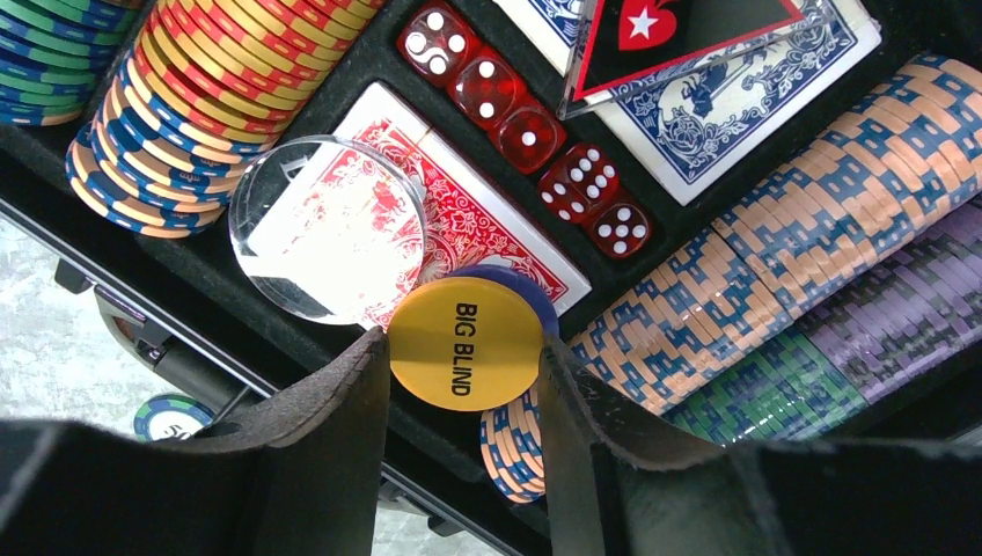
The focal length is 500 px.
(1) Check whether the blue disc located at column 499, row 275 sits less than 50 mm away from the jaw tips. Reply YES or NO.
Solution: YES
